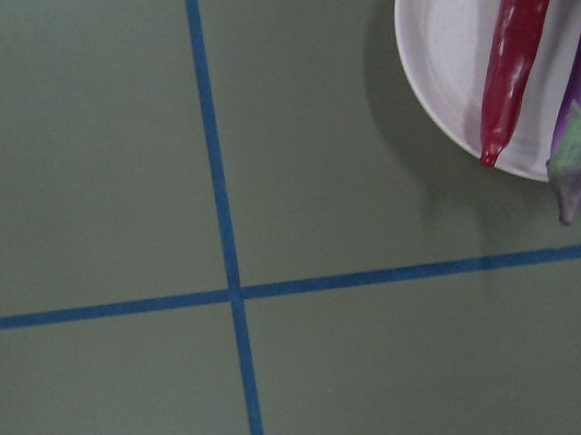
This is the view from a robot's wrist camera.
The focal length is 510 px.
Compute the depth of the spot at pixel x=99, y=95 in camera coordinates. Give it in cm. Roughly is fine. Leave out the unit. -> 40
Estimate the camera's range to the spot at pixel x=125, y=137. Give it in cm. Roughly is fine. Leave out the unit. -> 40
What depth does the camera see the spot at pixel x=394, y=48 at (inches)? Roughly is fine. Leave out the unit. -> 15
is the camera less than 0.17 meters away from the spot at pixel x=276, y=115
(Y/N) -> N
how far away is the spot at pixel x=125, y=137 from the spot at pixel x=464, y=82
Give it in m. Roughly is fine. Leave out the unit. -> 0.26
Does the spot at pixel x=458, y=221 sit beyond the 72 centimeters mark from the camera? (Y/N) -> N
